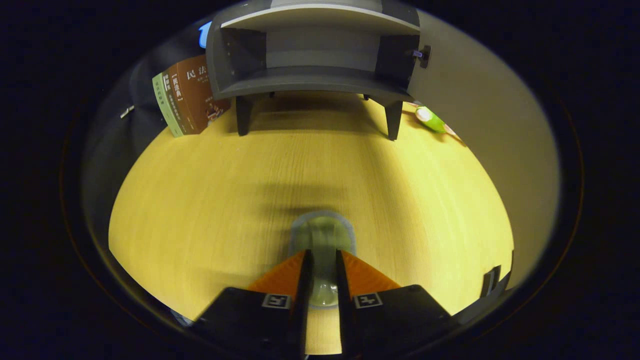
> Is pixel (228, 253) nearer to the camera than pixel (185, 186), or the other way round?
That's pixel (228, 253).
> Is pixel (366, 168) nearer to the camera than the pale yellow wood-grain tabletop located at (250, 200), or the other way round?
That's the pale yellow wood-grain tabletop located at (250, 200).
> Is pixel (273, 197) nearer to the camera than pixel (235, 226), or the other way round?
That's pixel (235, 226).
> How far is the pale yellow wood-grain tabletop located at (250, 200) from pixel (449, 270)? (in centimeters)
My estimate is 32.0 cm.
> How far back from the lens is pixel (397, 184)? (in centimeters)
The camera is 25.2 cm from pixel (397, 184).
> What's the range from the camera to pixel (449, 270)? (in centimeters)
Pixel (449, 270) sits about 15.7 cm away.
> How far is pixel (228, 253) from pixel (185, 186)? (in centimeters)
Just about 17.3 cm.
